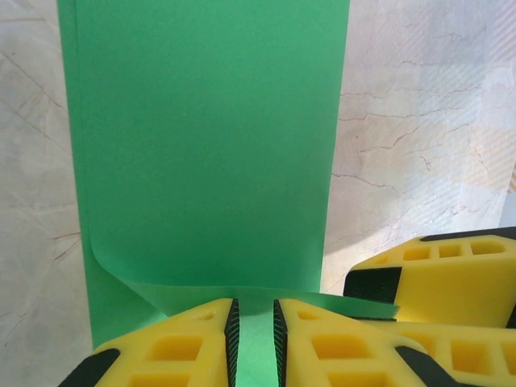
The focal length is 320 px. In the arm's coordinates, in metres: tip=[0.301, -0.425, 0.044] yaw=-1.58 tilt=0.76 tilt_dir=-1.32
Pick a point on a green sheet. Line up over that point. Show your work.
Green sheet: pixel (203, 101)
Going straight down, the gripper lands at: (213, 285)
Error right in the image ≈ -0.001 m
Error up in the image ≈ 0.060 m
Image right, in the arm's axes = (cos(yaw), sin(yaw)) = (cos(-1.58), sin(-1.58)) = (-0.009, -1.000)
Image up, in the arm's axes = (-sin(yaw), cos(yaw)) = (1.000, -0.009)
Move = error right * image right + error up * image up = -0.001 * (-0.009, -1.000) + 0.060 * (1.000, -0.009) = (0.060, 0.000) m
Goal = tip + move = (0.301, -0.425) + (0.060, 0.000) = (0.361, -0.425) m
Distance to move = sqrt(0.060^2 + 0.000^2) = 0.060 m
Lined up before moving (within 0.02 m)? 0.060 >= 0.02, so no
